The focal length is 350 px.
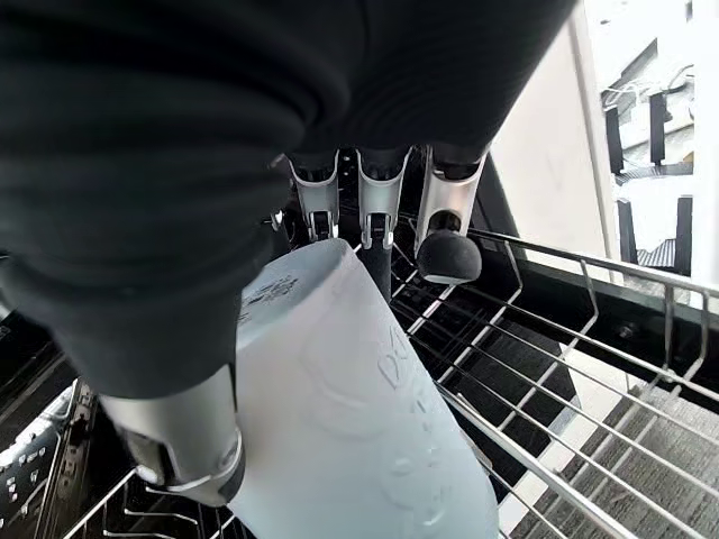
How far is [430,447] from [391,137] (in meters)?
0.099

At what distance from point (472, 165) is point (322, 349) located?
3.10 inches

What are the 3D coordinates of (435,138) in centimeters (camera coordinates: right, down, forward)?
(2.2, -3.6, 8.4)

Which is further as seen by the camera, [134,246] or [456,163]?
[456,163]

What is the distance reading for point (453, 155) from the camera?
4.27 inches

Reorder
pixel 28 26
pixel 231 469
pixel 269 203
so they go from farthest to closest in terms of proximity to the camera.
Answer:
pixel 231 469
pixel 269 203
pixel 28 26

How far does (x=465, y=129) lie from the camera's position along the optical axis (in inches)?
3.18

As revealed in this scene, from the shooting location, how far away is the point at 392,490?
0.371 feet

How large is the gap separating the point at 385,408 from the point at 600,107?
0.322 metres

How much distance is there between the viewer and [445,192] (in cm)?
12.6

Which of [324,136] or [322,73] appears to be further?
[324,136]

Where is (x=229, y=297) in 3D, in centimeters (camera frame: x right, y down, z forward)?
(-2.0, 0.2, 6.3)

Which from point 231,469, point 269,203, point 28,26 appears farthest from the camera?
point 231,469

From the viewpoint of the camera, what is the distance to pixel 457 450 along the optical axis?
13.0 centimetres

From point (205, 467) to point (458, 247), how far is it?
103 millimetres

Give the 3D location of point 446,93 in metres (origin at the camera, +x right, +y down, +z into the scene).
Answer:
(0.020, -0.038, 0.068)

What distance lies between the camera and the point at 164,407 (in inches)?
2.60

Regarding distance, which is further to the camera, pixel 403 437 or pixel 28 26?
pixel 403 437

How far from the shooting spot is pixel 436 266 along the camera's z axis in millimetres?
131

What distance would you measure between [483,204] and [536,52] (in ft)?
0.716

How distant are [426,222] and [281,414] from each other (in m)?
0.088

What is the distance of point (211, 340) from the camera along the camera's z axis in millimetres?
65

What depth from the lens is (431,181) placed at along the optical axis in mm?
126
